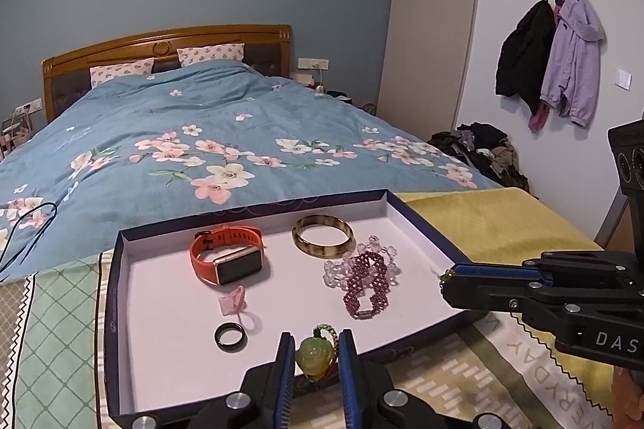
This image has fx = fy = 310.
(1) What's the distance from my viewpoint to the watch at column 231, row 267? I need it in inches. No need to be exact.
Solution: 10 in from the camera.
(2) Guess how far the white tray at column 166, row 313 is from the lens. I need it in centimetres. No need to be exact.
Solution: I'd say 22 cm.
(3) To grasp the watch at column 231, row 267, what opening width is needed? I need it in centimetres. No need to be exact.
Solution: Around 6 cm, I'd say.
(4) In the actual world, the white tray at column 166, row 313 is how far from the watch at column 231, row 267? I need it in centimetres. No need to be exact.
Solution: About 6 cm apart.
